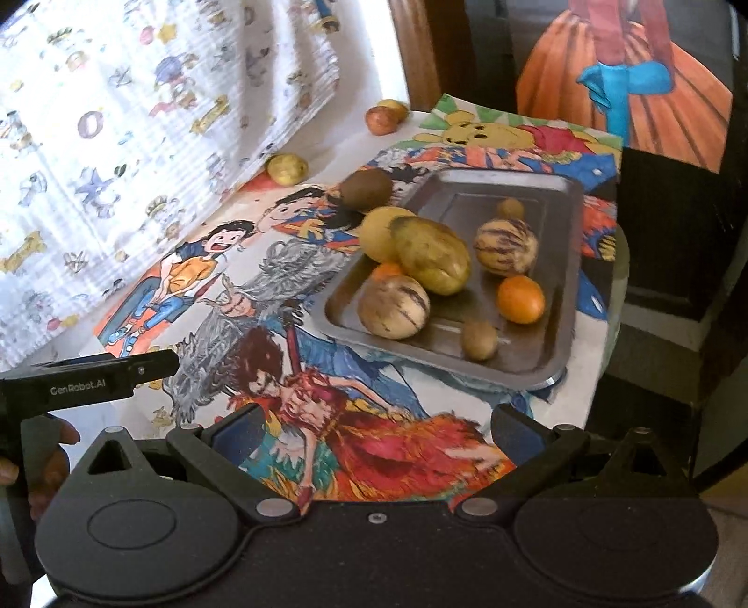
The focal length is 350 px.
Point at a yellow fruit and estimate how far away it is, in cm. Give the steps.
Location: (375, 239)
Opposite edges: (372, 259), (392, 206)
Apparent size = √((392 − 372)² + (259 − 206)²) = 57 px
Physical size ≈ 5.1 cm
Distance from the camera = focal length × physical size ÷ apparent size = 350 × 5.1 ÷ 57 = 31.3 cm
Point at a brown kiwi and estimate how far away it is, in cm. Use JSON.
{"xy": [364, 191], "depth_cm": 38.9}
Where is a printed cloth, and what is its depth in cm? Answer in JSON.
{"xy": [139, 110], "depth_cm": 29.4}
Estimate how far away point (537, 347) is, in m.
0.23
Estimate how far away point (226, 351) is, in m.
0.29
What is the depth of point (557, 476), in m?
0.07
